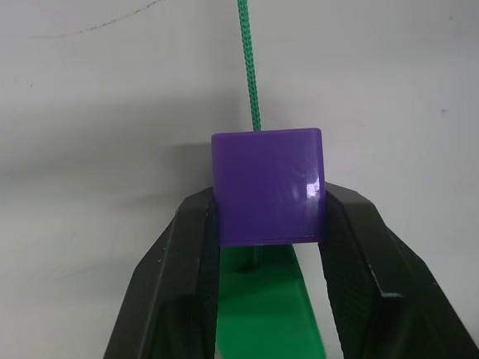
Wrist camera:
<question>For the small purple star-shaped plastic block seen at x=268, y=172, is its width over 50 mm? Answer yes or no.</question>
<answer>No.</answer>
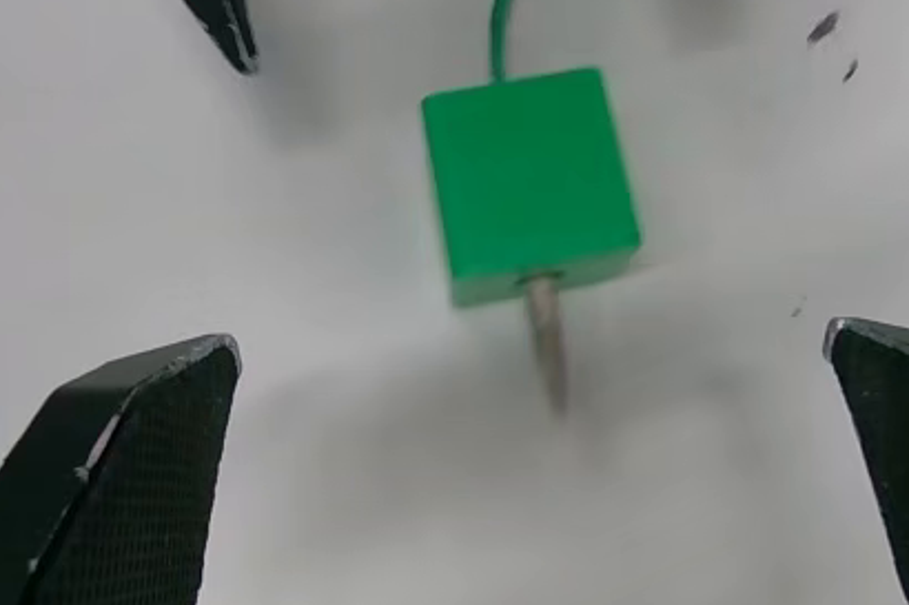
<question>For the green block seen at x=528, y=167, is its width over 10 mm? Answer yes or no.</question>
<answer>Yes.</answer>
